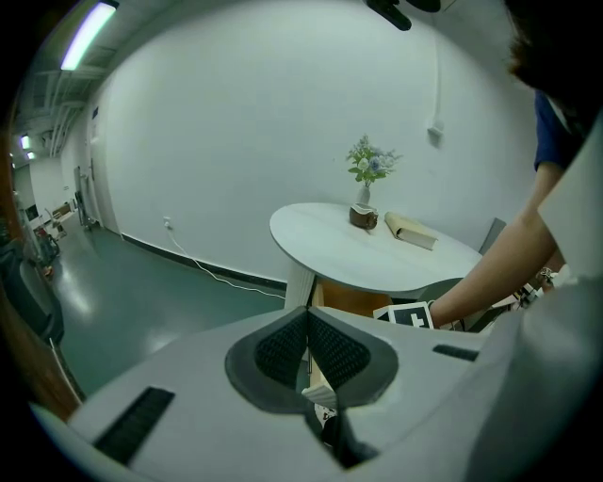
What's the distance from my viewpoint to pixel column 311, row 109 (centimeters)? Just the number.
55.9
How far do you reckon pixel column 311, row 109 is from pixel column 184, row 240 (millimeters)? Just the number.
1271
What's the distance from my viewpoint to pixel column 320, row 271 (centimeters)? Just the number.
24.2
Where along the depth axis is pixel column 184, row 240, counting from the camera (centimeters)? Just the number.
96.6
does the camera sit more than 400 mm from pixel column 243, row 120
yes
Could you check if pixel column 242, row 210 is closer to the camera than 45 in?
yes
